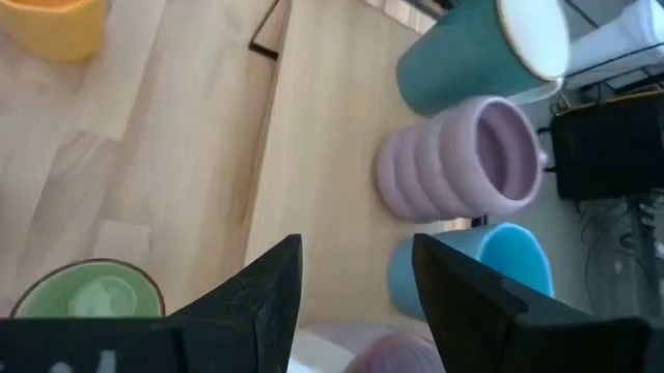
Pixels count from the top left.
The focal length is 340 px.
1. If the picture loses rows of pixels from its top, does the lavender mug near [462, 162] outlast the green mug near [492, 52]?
yes
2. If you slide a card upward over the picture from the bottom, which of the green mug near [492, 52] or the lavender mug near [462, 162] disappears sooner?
the lavender mug
